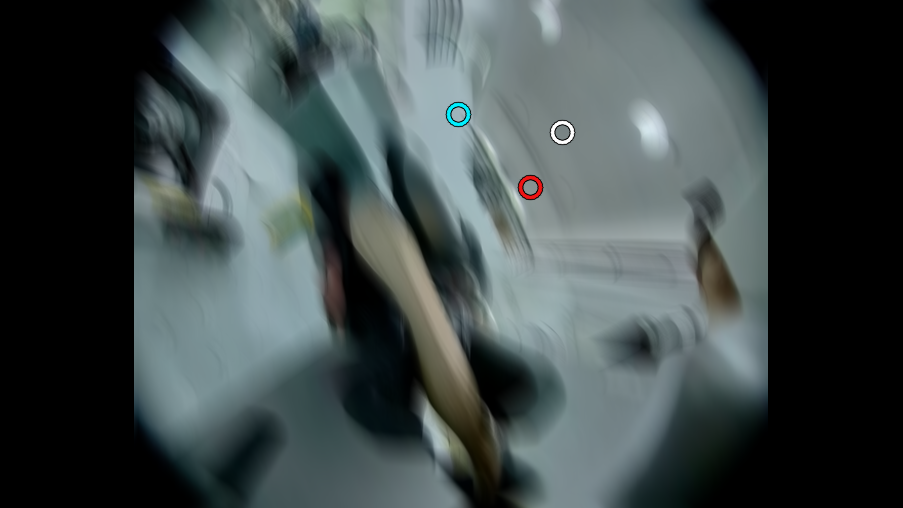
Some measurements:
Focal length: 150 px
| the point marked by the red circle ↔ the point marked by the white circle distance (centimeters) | 253 |
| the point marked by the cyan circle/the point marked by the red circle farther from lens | point marked by the red circle |
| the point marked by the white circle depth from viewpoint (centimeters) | 330 |
